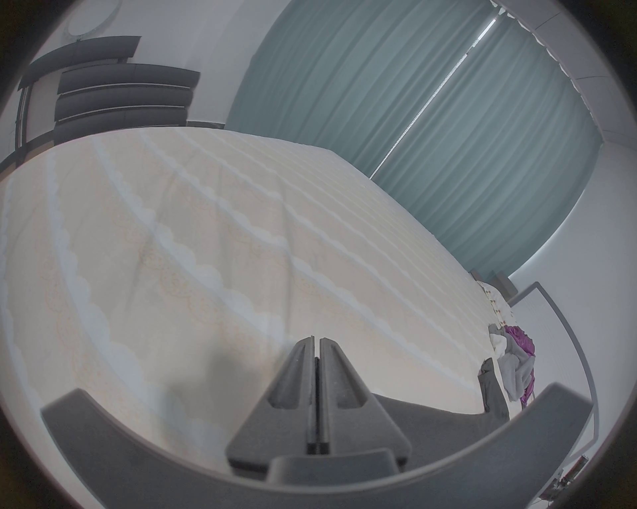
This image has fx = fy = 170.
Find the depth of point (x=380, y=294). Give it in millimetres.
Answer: 213 mm.
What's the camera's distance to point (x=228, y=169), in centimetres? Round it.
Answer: 23 cm.
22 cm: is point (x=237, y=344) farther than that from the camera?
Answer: No.
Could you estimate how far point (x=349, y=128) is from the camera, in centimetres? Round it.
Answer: 120 cm.
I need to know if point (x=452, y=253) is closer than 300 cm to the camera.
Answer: Yes.
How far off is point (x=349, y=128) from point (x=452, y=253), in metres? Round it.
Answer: 1.41 m.
